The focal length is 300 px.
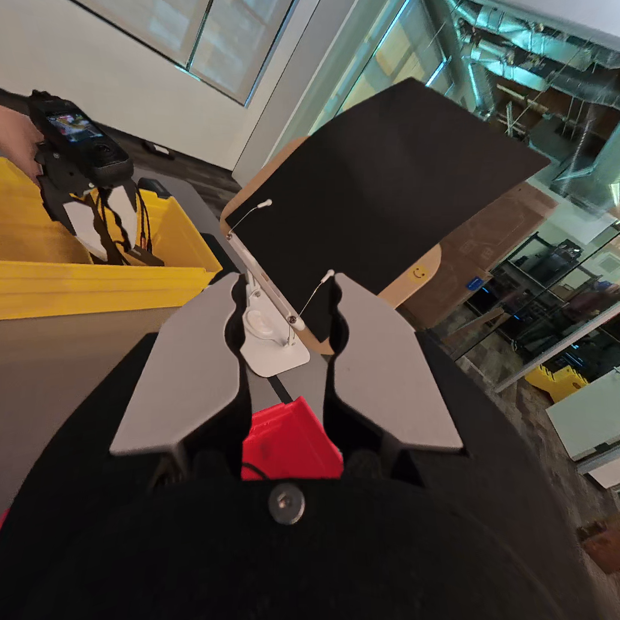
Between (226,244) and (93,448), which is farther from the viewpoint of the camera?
(226,244)

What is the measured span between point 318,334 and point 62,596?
1.323 ft

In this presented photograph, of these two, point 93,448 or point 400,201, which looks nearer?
point 93,448

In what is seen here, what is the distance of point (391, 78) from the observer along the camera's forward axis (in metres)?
4.205

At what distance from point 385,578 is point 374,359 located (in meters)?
0.048

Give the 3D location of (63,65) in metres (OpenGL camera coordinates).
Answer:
(-1.801, 1.788, -1.981)

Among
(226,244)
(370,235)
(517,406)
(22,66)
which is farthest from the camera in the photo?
(517,406)

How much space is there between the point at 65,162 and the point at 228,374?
373mm

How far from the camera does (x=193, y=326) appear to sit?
9.4cm

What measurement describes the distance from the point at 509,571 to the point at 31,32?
10.385ft

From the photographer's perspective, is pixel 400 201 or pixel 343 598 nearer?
pixel 343 598

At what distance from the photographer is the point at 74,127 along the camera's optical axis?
0.875 ft

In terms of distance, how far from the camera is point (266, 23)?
2.690m

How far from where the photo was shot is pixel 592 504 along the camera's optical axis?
2885mm

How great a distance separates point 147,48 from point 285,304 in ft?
9.903

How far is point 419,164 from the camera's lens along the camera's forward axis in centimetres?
46.5

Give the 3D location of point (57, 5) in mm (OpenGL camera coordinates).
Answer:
(-1660, 2007, -1760)

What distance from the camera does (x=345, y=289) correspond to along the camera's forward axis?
116 millimetres

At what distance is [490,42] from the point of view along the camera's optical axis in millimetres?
3291

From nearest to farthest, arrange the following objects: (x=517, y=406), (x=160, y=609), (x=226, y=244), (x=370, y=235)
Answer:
(x=160, y=609), (x=370, y=235), (x=226, y=244), (x=517, y=406)

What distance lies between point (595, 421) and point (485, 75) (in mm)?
4521

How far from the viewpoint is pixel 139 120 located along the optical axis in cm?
255.0

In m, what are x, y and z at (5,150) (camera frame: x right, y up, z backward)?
(-0.339, 0.177, -0.303)
